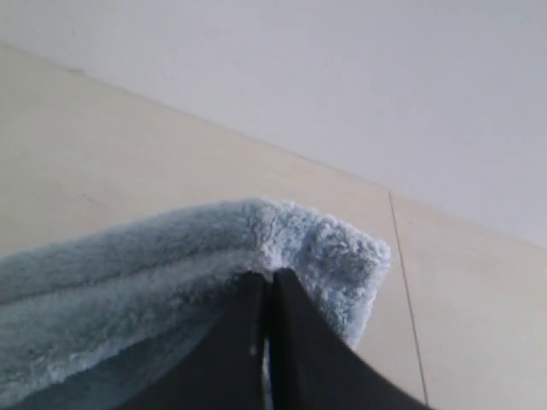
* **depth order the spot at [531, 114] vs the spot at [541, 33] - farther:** The spot at [531, 114].
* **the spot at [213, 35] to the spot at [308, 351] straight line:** 60 centimetres.
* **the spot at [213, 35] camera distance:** 62 centimetres.
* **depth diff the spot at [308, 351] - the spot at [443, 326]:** -49 centimetres.
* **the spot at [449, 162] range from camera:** 71 centimetres.
